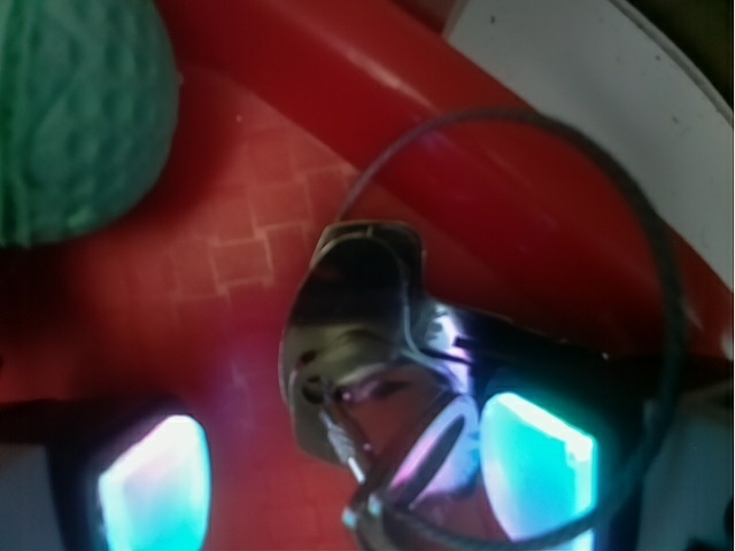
Prompt: Tell me how far into the scene the spot at x=284, y=279 sits, measured from the camera. (Unit: mm)
Response: about 82 mm

Prompt: How far from the camera would you say the spot at x=672, y=142 is? (Unit: mm)
Response: about 71 mm

Prompt: Need depth of the spot at x=696, y=119 from the camera. (Unit: mm)
Response: about 70 mm

